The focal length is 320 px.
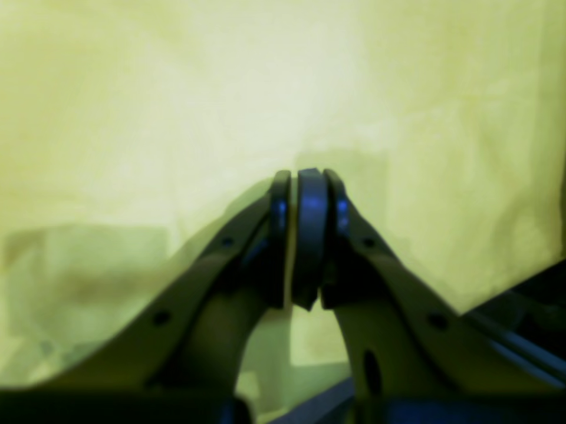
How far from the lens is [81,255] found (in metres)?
0.109

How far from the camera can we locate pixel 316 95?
0.118 m

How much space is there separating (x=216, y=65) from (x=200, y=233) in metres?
0.057

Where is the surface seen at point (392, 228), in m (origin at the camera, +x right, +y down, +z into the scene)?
(0.050, 0.007, 0.141)

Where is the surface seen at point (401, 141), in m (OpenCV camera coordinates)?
(0.050, -0.030, 0.133)

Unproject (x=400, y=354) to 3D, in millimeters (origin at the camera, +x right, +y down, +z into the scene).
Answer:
(24, 29, 63)

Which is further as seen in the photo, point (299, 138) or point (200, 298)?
point (299, 138)

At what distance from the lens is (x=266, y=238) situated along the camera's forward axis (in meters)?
0.093

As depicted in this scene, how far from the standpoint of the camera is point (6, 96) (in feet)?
0.306

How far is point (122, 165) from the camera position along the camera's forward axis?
0.350ft

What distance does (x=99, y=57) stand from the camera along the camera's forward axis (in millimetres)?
97

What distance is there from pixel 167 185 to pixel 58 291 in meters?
0.049

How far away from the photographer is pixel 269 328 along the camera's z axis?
0.134 metres

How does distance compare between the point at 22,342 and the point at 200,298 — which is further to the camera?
the point at 22,342

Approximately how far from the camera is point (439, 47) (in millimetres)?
129

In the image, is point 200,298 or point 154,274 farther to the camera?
point 154,274

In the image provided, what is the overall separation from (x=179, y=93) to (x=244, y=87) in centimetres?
2.1

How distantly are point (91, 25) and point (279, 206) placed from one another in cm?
7.4

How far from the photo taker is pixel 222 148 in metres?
0.113

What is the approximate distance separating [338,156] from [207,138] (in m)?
0.050
